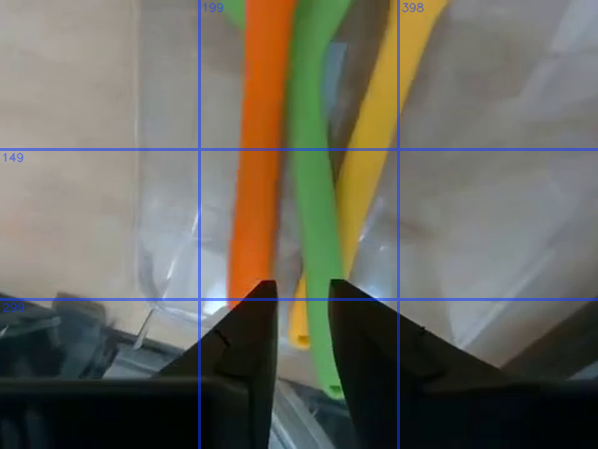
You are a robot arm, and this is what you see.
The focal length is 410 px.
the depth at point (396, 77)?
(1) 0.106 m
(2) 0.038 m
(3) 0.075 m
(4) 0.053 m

(1)

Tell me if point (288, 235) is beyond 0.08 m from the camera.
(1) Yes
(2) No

(1)

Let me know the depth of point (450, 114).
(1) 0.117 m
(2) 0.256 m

(1)

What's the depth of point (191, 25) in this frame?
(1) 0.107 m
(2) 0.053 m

(1)

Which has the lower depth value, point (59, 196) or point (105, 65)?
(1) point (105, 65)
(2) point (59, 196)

(1)

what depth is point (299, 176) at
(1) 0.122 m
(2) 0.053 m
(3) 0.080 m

(1)

